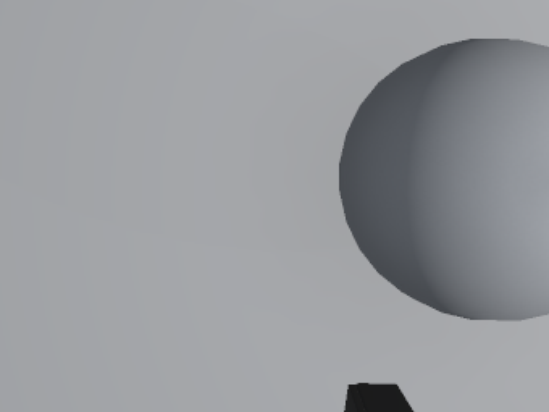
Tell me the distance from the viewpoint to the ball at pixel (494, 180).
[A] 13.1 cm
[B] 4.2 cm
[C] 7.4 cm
A
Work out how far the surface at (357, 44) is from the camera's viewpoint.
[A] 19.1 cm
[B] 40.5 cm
A
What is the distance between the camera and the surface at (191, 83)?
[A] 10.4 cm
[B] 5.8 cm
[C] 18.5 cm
C
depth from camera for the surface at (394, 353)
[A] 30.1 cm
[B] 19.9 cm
B
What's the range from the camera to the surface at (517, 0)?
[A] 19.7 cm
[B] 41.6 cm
A
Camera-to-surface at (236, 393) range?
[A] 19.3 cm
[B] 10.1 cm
A
